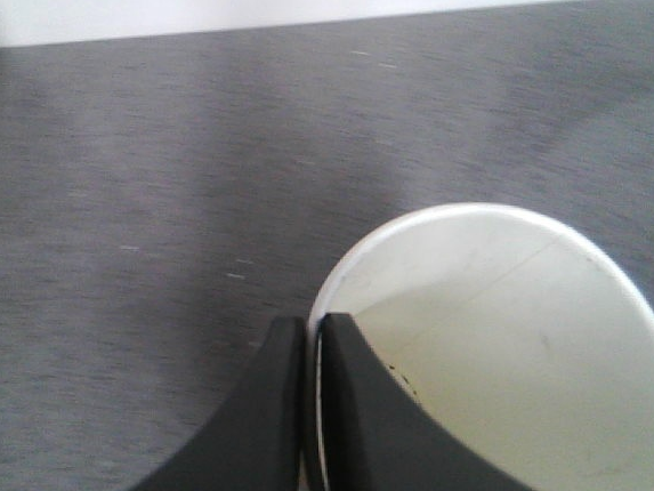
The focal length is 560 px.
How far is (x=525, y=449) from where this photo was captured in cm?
14.4

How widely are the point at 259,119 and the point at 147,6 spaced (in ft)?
0.383

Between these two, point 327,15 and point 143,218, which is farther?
point 327,15

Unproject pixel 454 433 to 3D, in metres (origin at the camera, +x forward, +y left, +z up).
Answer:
(0.159, -0.035, -0.051)

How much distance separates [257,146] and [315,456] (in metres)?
0.303

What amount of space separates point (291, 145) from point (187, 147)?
0.072 metres

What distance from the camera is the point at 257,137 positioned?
39.0 cm

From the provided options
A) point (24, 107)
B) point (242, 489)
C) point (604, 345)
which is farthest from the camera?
point (24, 107)

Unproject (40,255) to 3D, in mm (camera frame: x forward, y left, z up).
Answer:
(348, 178, -6)

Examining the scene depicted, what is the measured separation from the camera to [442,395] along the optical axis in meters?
0.169

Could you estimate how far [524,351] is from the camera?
0.487 ft

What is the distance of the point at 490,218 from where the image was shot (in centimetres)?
13.5

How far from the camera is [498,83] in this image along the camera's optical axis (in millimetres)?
412

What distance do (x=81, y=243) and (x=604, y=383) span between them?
0.309 metres

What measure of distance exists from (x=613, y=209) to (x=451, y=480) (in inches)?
13.78

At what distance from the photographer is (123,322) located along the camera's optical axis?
1.084 ft

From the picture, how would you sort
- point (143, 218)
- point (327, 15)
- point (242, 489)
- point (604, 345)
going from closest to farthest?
1. point (242, 489)
2. point (604, 345)
3. point (143, 218)
4. point (327, 15)

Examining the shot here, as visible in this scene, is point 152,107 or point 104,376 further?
point 152,107

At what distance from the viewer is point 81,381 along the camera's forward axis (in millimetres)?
315

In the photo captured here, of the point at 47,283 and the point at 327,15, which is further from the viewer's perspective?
the point at 327,15

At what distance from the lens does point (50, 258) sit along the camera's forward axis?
34.7cm

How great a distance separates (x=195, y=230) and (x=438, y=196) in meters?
0.159

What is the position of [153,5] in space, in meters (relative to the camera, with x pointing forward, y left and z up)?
(0.397, 0.126, 0.174)
